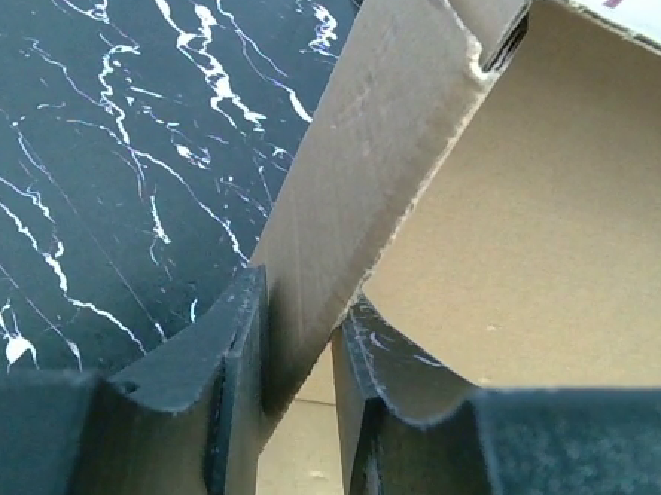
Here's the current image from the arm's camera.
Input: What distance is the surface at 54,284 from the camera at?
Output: Approx. 22.7 cm
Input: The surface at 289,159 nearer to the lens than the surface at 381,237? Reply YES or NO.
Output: NO
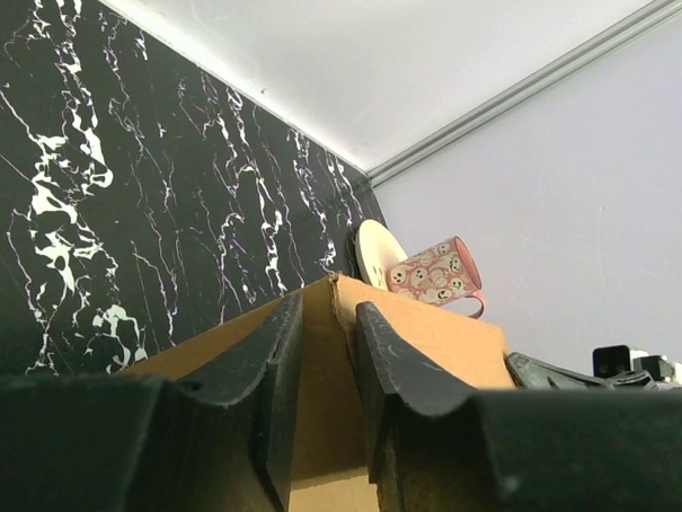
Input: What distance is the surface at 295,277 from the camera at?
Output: Approx. 48.1 cm
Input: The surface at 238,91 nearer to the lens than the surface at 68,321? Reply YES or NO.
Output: NO
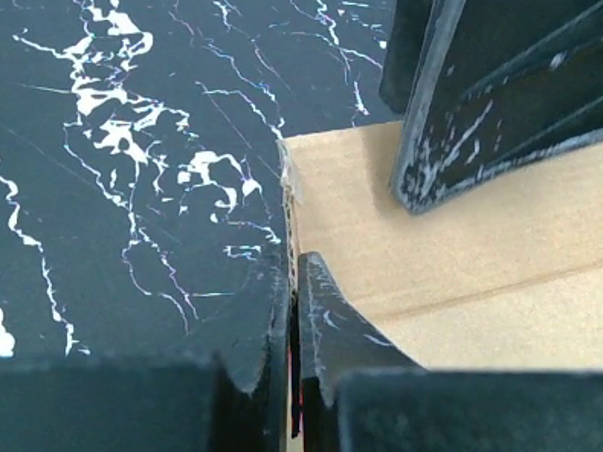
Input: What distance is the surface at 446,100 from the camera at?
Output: Approx. 14.1 cm
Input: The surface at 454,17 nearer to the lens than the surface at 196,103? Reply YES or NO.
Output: YES
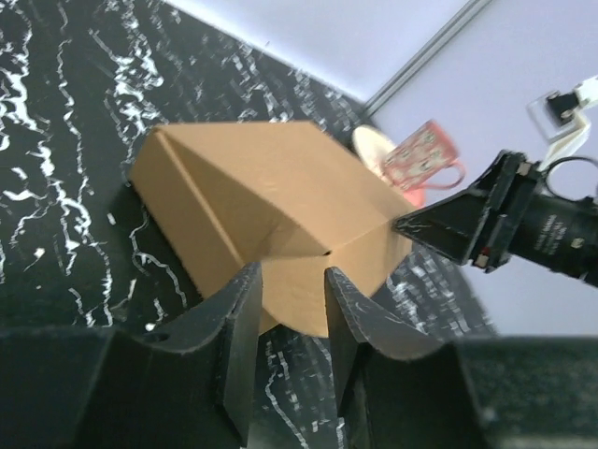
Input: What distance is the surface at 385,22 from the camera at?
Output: Approx. 77.4 cm
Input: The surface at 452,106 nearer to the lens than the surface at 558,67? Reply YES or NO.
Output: NO
